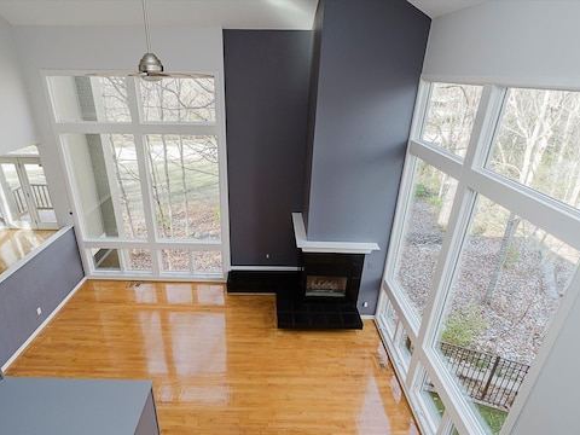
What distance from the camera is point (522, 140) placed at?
260cm

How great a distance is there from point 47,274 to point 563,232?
20.3 ft

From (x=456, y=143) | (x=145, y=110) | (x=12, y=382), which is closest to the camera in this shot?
(x=12, y=382)

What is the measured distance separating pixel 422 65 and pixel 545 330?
119 inches

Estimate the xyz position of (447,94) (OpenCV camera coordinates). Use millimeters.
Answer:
(1662, -1306, 3594)

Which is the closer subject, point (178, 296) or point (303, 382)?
point (303, 382)

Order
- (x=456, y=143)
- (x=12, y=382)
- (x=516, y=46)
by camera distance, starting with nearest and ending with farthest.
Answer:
(x=12, y=382) → (x=516, y=46) → (x=456, y=143)

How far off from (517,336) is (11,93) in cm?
643

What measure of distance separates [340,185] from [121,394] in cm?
330

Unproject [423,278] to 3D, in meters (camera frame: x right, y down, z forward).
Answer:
(1.62, 0.75, 4.12)

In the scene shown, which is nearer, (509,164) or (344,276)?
(509,164)

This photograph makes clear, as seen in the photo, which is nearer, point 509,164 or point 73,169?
point 509,164

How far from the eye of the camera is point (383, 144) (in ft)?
14.0

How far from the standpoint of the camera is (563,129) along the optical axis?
7.45 ft

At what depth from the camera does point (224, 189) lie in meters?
5.45

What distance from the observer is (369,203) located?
4.50 metres

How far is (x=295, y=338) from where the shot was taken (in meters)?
4.90

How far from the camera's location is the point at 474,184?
3.00 meters

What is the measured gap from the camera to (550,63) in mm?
2162

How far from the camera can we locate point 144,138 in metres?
5.11

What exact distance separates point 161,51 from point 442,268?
15.2ft

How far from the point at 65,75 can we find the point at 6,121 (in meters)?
1.05

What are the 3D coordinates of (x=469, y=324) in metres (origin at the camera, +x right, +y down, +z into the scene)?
(1.68, 1.01, 3.21)
